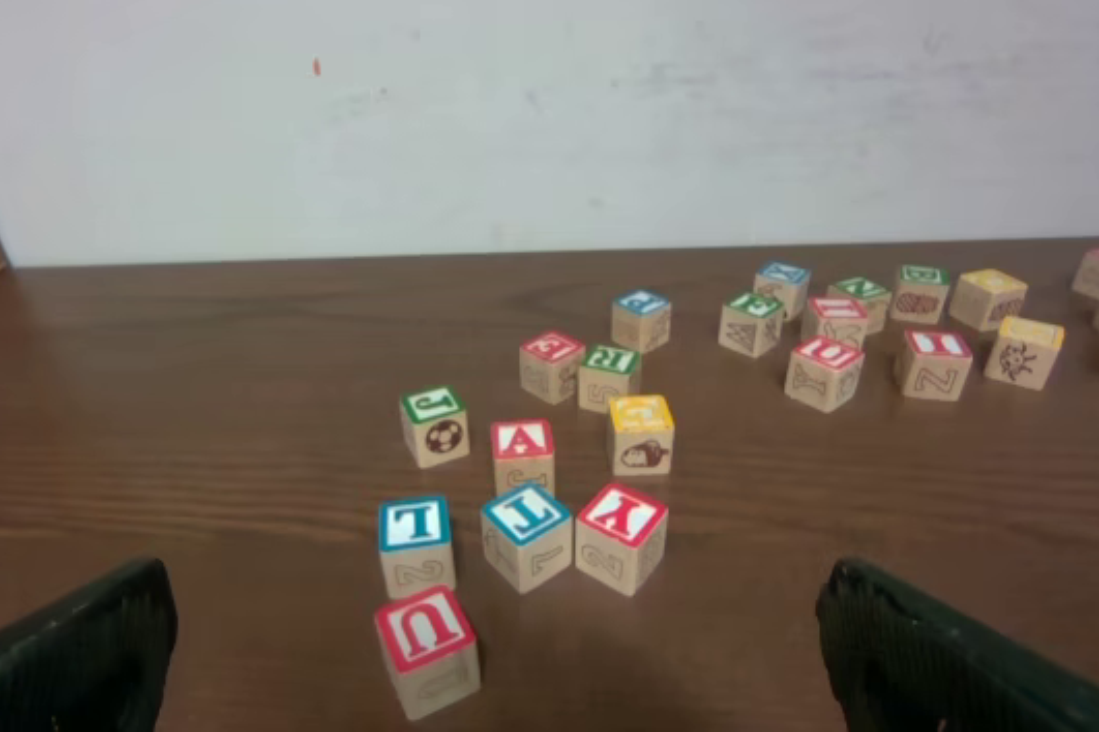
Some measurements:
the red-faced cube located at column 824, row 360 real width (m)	0.038
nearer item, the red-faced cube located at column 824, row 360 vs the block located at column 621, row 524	block
